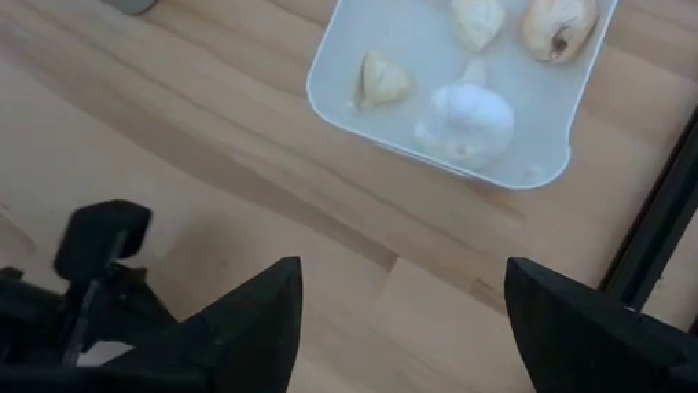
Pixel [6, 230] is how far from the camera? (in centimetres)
It's roughly 37 centimetres from the lens.
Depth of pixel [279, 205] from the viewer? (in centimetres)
I'd say 32 centimetres.
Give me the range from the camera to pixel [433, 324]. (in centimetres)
Looks like 29 centimetres.
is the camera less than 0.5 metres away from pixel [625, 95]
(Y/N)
Y
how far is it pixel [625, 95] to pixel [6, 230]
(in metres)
Best guess: 0.47 metres.
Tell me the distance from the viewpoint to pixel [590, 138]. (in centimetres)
Around 28 centimetres.
